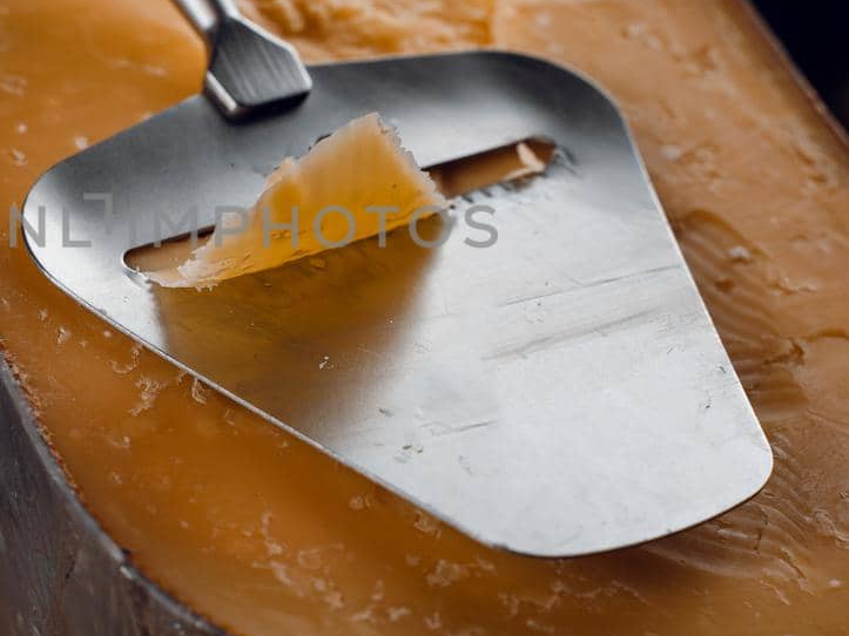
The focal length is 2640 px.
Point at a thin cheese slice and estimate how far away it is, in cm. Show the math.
Location: (314, 207)
Endpoints: (156, 282), (412, 161)
Size in the image = √((412 − 156)² + (282 − 161)²) = 283 px
True size ≈ 3.0 cm
Distance = focal length × true size / size in the image = 2640 × 3.0 / 283 = 28.0 cm
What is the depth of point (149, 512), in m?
0.266
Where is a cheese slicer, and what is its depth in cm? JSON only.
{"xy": [393, 326], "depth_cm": 27.4}
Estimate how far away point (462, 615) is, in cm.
26.0
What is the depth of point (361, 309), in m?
0.277
